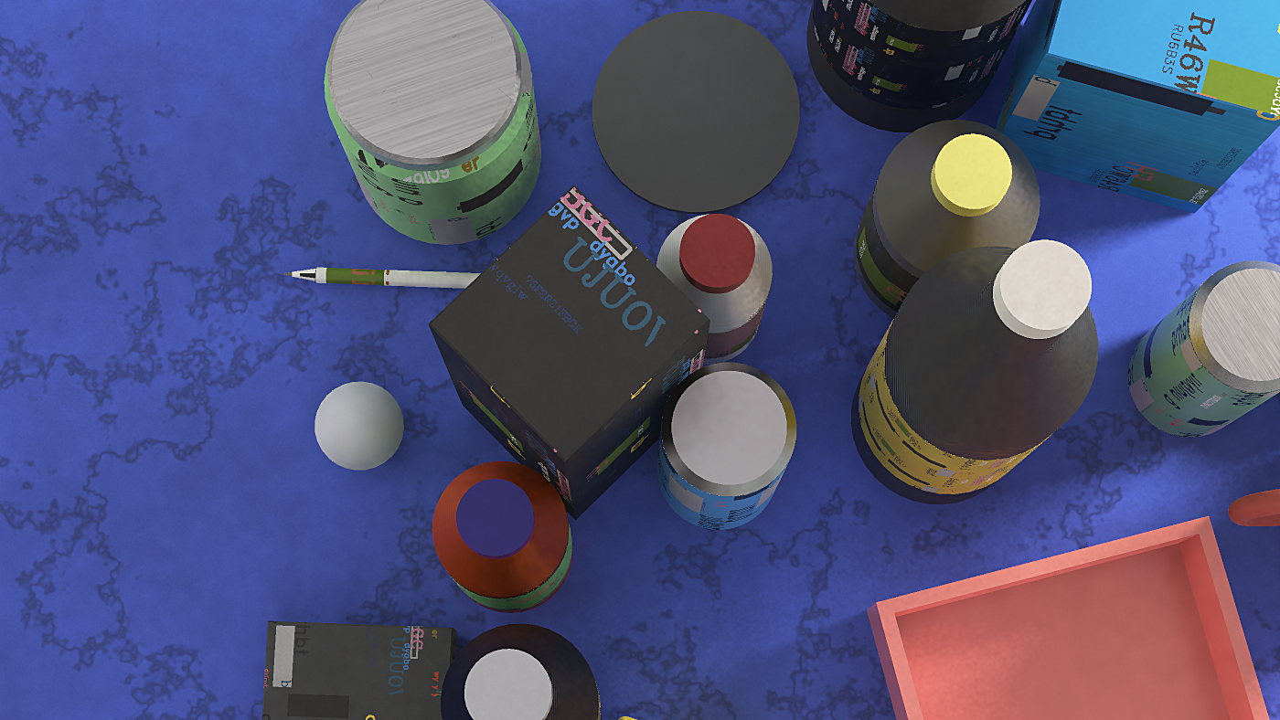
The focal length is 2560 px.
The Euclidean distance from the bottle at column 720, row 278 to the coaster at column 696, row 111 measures 16.1 centimetres.
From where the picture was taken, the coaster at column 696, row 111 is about 115.1 centimetres away.
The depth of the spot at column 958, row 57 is 104.0 centimetres.
